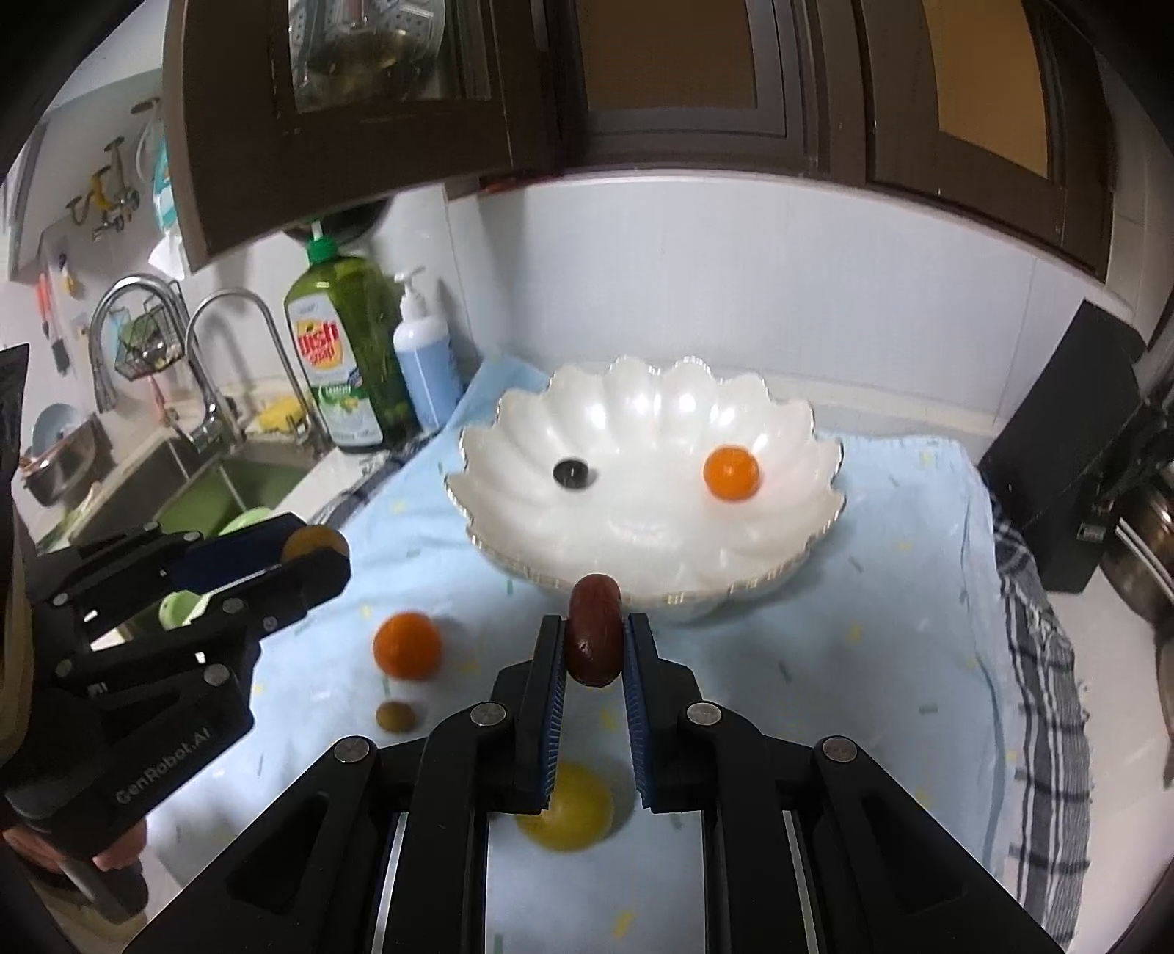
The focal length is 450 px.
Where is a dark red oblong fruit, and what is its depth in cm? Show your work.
Location: (593, 643)
Endpoints: (565, 630), (622, 630)
Span in the image = 622 - 565 = 57 px
Physical span: about 1.5 cm
Distance = focal length * physical span / span in the image = 450 * 1.5 / 57 = 11.8 cm
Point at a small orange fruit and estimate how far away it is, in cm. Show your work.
Location: (731, 468)
Endpoints: (732, 445), (732, 500)
Span in the image = 500 - 445 = 55 px
Physical span: about 4.2 cm
Distance = focal length * physical span / span in the image = 450 * 4.2 / 55 = 34.4 cm
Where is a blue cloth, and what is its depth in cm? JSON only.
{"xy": [882, 643], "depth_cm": 23.8}
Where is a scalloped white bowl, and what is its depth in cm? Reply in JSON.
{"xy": [646, 525], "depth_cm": 33.9}
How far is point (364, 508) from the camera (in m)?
0.38
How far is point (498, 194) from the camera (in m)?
0.35
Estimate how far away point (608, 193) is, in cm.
32.8
